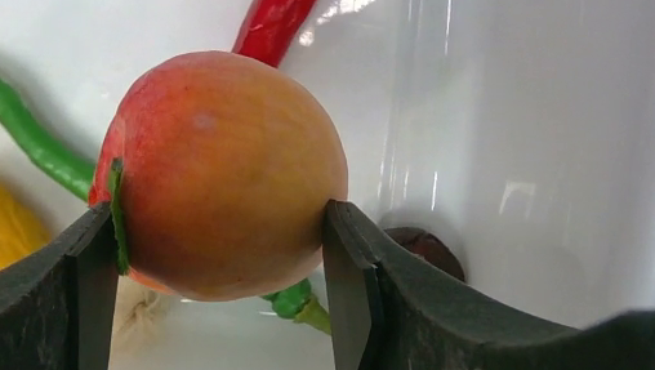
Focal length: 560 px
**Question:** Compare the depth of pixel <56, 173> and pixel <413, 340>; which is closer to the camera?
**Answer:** pixel <413, 340>

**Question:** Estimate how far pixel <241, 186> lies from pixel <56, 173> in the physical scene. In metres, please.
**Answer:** 0.190

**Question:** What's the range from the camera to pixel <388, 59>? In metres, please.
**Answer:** 0.275

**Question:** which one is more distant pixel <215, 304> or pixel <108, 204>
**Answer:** pixel <215, 304>

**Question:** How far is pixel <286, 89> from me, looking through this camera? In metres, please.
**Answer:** 0.141

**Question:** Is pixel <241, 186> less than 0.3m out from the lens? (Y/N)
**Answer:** Y.

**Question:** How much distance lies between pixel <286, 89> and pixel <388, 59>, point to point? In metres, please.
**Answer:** 0.144

